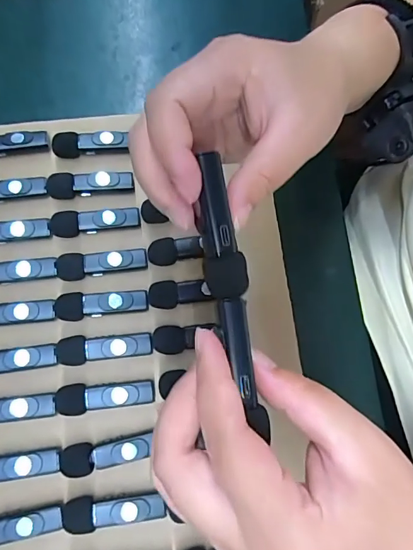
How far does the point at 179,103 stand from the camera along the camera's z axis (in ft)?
0.56

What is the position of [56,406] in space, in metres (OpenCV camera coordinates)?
(-0.099, 0.086, 0.282)

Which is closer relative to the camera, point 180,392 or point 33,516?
point 180,392

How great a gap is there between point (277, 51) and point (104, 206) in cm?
17.2

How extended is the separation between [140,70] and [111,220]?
14.1 centimetres

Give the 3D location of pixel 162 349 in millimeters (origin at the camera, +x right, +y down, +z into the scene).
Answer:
(-31, 51, 297)

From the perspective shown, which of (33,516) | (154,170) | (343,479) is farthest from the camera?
(33,516)

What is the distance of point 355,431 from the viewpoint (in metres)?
0.18

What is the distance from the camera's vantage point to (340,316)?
0.33 metres

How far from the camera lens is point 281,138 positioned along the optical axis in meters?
0.19

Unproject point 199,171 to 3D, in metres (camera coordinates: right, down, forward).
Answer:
(-0.003, -0.044, 0.177)

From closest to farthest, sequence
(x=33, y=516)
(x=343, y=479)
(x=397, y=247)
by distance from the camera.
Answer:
(x=343, y=479) → (x=33, y=516) → (x=397, y=247)

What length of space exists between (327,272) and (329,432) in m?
0.18

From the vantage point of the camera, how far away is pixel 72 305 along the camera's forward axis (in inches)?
11.62

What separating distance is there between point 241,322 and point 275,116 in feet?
0.30

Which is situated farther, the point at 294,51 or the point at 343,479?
the point at 294,51

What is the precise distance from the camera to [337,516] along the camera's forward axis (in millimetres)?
154

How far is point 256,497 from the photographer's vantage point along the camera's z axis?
15.0 cm

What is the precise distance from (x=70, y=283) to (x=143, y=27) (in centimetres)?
23.2

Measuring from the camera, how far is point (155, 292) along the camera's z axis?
11.96 inches

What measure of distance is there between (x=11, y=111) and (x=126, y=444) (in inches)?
10.61

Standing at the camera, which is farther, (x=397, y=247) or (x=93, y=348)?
(x=397, y=247)

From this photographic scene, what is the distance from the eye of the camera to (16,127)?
326 millimetres
